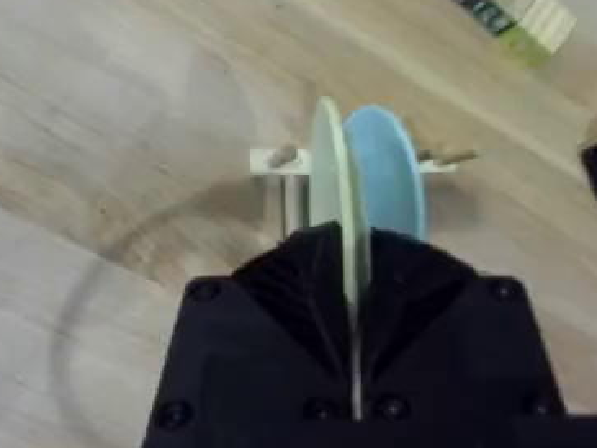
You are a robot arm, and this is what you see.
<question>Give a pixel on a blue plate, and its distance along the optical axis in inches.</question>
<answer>x=390, y=192, 10.6 inches</answer>
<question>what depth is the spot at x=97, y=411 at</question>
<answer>13.3 inches.</answer>
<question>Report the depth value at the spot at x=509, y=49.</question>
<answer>15.1 inches.</answer>
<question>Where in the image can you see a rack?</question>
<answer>x=295, y=164</answer>
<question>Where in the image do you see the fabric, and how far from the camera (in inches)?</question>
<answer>I don't see the fabric anywhere in the frame.</answer>
